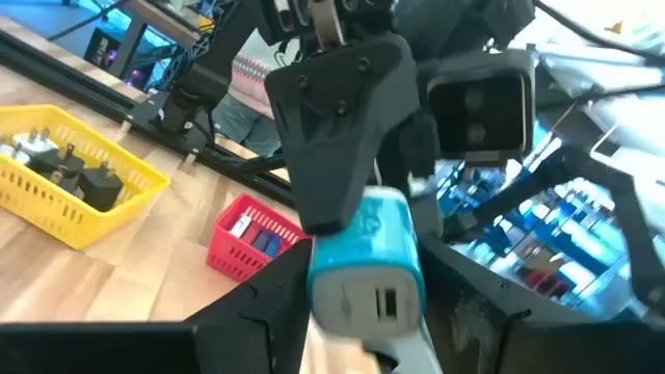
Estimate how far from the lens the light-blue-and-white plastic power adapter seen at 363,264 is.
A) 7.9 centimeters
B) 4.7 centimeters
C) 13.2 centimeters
A) 7.9 centimeters
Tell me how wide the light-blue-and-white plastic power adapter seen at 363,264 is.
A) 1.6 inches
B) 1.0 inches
B) 1.0 inches
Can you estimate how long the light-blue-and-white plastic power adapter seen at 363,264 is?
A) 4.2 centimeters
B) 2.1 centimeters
A) 4.2 centimeters
